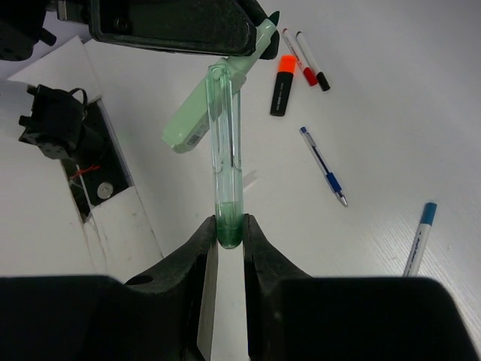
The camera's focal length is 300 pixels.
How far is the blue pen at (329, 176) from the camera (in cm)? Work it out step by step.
Physical size ≈ 13.7 cm
Endpoints: (302, 126), (346, 207)
Size in the image = sqrt((346 - 302)^2 + (207 - 126)^2) = 92 px
Distance = focal length * physical size / size in the image = 300 * 13.7 / 92 = 44.7 cm
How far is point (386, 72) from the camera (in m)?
0.453
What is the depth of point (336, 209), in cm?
41.3
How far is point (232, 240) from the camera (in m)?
0.137
